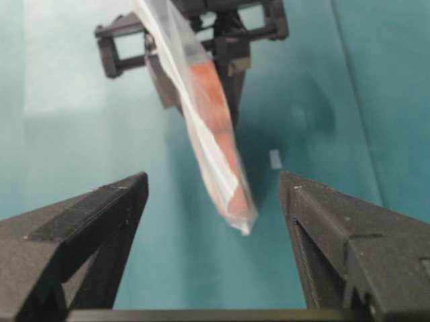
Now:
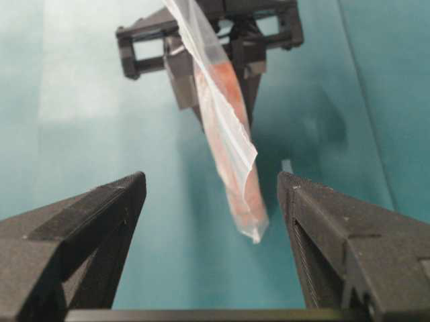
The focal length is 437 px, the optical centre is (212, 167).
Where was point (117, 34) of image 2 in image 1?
[96, 34]
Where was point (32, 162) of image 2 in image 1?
[21, 158]
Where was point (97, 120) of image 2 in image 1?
[83, 113]
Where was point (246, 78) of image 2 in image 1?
[230, 75]
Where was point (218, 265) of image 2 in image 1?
[209, 258]
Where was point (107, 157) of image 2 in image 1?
[95, 152]
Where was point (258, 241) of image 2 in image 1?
[247, 233]
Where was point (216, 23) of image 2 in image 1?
[198, 17]
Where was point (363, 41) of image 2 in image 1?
[353, 24]
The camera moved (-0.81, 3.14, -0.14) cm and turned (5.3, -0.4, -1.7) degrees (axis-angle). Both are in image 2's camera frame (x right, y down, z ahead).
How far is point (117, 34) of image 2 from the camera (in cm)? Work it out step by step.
Same point in image 1: (96, 34)
Lens distortion: small
Corrected for the turn = (96, 34) rotated by (-5.3, 0.4, 1.7) degrees = (105, 74)
Disparity in y = 74 - 34 = 40 px
Pixels from centre = 74 - 167 = -93 px
Depth = (focal length * move down - pixels from centre * move ahead) / disparity = (437 * 3.14 - (-93) * (-0.14)) / 40 = (1372.18 - 13.02) / 40 = 1359.16 / 40 = 34.0 cm
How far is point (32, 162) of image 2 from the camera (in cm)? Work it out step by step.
Same point in image 1: (21, 158)
Lens distortion: small
Corrected for the turn = (21, 158) rotated by (-5.3, 0.4, 1.7) degrees = (24, 193)
Disparity in y = 193 - 162 = 31 px
Pixels from centre = 193 - 167 = 26 px
Depth = (focal length * move down - pixels from centre * move ahead) / disparity = (437 * 3.14 - 26 * (-0.14)) / 31 = (1372.18 - (-3.64)) / 31 = 1375.82 / 31 = 44.4 cm
